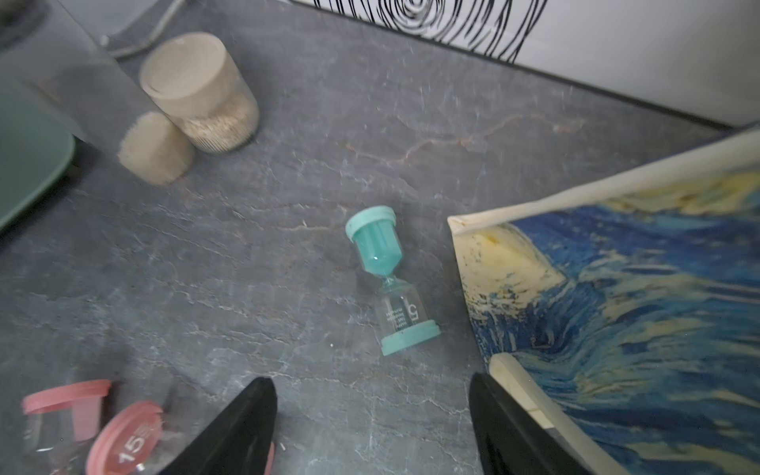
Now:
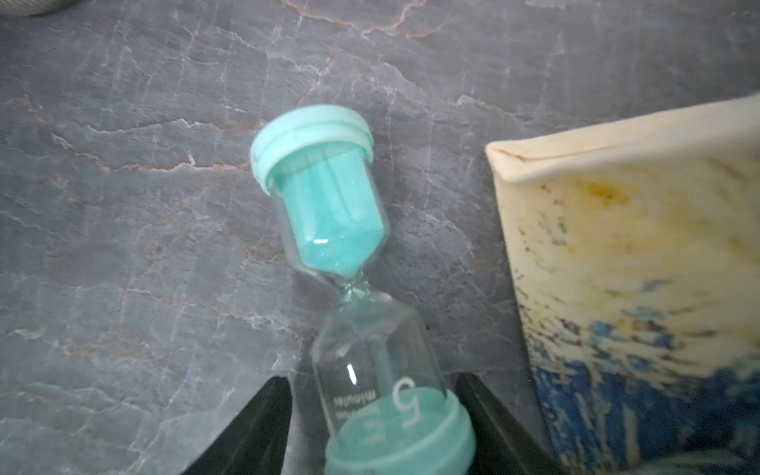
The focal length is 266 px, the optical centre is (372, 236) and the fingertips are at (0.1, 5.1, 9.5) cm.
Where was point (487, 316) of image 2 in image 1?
[450, 297]
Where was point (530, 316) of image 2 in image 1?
[468, 295]
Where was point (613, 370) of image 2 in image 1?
[498, 312]
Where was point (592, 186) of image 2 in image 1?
[489, 237]
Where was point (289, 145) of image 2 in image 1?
[364, 222]
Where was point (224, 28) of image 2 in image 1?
[318, 160]
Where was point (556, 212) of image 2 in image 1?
[477, 248]
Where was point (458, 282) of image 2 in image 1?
[436, 281]
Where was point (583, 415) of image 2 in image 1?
[493, 339]
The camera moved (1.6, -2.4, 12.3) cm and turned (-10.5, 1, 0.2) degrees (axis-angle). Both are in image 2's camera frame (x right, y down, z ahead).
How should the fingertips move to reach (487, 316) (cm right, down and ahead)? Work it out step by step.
Same point in image 1: (450, 297)
Lens distortion: small
Corrected for the turn = (450, 297) rotated by (10.5, -1, -0.2) degrees = (443, 247)
Disparity in y = 247 - 316 = -69 px
Pixels from centre = 247 - 236 = 11 px
Depth = (focal length * move down - pixels from centre * move ahead) / disparity = (266 * (-2.4) - 11 * 12.3) / (-69) = (-638.4 - 135.3) / (-69) = -773.7 / (-69) = 11.2 cm
Right of the camera ~ 4.9 cm
Down from the camera ~ 3.1 cm
Offset = (right, down, depth) - fingertips = (4.9, 3.1, 11.2) - (0.1, 5.1, 9.5) = (4.8, -2.0, 1.7) cm
Between the fingers? no
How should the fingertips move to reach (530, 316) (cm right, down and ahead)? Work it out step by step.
Same point in image 1: (468, 295)
Lens distortion: small
Corrected for the turn = (468, 295) rotated by (10.5, -1, -0.2) degrees = (461, 245)
Disparity in y = 245 - 316 = -71 px
Pixels from centre = 245 - 236 = 9 px
Depth = (focal length * move down - pixels from centre * move ahead) / disparity = (266 * (-2.4) - 9 * 12.3) / (-71) = (-638.4 - 110.7) / (-71) = -749.1 / (-71) = 10.6 cm
Right of the camera ~ 6.3 cm
Down from the camera ~ 2.9 cm
Offset = (right, down, depth) - fingertips = (6.3, 2.9, 10.6) - (0.1, 5.1, 9.5) = (6.2, -2.2, 1.1) cm
Between the fingers? no
